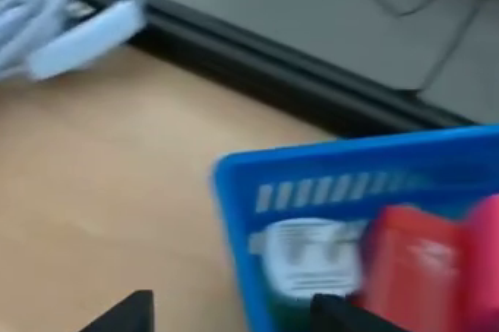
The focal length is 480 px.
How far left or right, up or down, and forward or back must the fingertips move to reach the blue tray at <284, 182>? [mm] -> 22 mm to the right, 16 mm up and 54 mm forward
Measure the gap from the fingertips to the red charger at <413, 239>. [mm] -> 69 mm
